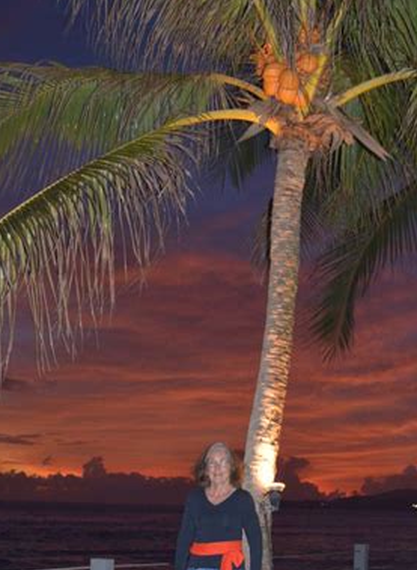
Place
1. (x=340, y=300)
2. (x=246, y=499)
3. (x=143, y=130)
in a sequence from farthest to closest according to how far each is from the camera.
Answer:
(x=340, y=300), (x=143, y=130), (x=246, y=499)

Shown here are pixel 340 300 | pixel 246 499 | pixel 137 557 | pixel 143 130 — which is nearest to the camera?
pixel 246 499

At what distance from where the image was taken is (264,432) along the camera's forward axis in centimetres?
649

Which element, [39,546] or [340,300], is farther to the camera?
[39,546]

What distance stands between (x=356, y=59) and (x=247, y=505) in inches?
124

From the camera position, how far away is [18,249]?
593 centimetres

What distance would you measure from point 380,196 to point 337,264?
325 centimetres

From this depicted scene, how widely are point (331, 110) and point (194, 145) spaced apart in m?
0.93

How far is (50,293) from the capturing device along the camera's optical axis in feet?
19.6

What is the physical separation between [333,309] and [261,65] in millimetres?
6520

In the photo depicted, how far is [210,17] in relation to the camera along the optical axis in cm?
687

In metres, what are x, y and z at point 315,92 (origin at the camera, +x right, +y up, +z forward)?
(0.66, 1.19, 6.81)

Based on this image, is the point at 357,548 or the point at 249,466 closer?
the point at 249,466

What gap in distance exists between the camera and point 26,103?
24.0ft

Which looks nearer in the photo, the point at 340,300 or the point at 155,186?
the point at 155,186

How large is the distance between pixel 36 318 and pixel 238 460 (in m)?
1.39

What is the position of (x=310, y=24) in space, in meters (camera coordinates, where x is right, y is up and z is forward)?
(0.63, 1.60, 6.79)

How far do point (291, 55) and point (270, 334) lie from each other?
169 centimetres

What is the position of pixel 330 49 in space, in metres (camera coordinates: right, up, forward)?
(0.76, 1.46, 6.84)

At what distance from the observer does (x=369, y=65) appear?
7.08 metres

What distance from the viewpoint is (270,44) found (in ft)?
22.2

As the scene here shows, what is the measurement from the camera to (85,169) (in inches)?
251

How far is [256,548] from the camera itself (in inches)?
235
